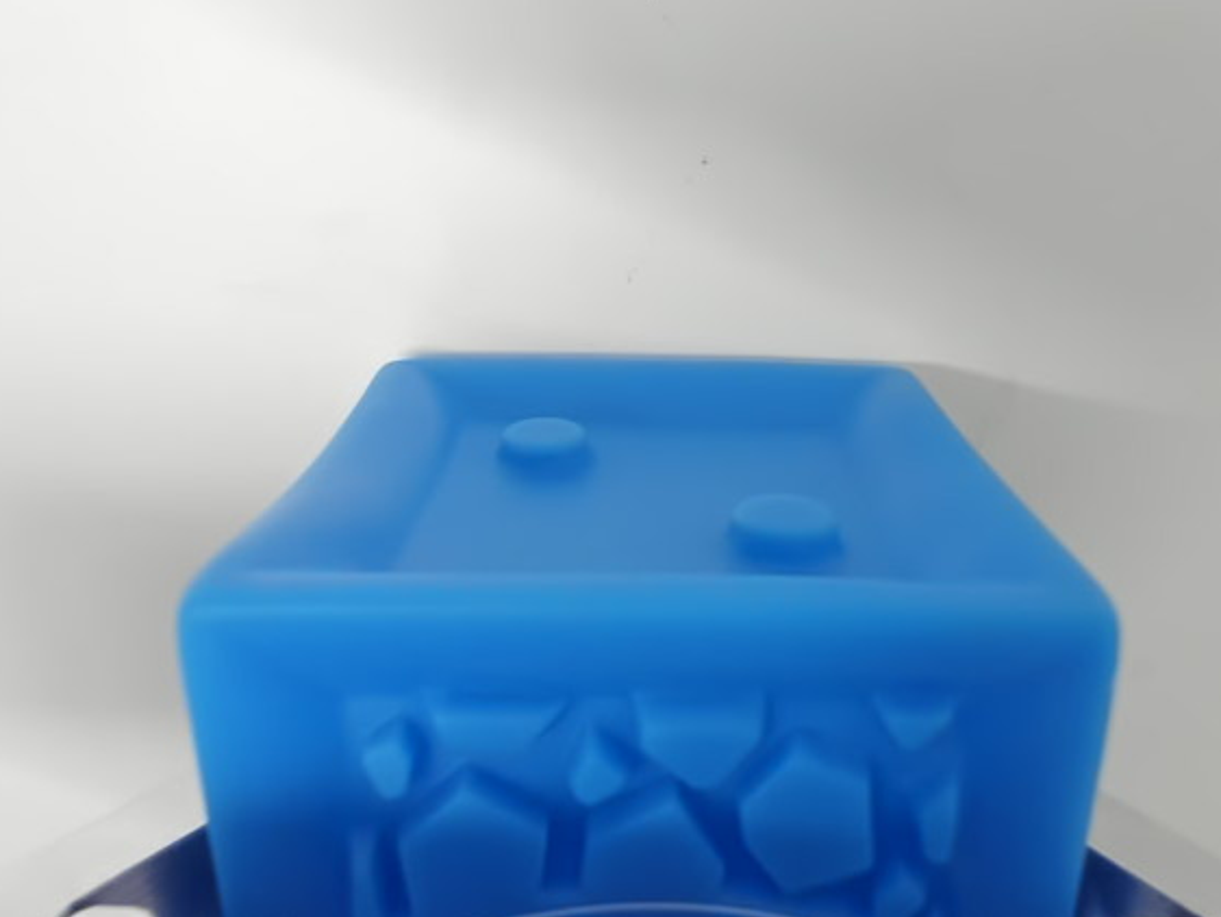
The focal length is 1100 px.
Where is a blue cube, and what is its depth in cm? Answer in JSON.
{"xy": [646, 646], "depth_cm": 6.7}
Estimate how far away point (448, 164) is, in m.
0.11
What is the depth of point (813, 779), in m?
0.07
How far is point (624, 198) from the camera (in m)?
0.11
